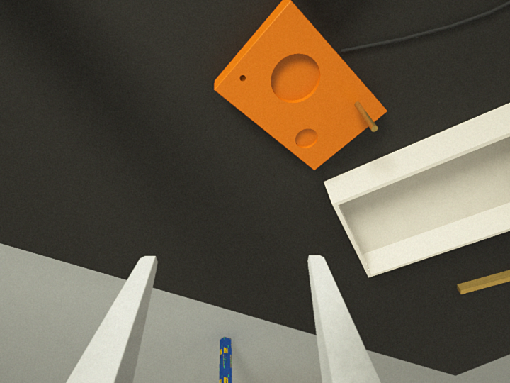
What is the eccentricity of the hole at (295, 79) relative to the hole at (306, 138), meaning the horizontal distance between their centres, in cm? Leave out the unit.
6.3

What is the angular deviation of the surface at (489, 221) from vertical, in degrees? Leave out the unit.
0

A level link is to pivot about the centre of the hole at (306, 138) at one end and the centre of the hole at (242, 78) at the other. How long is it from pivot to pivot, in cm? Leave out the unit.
8.9

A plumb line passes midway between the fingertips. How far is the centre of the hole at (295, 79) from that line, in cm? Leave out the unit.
6.0

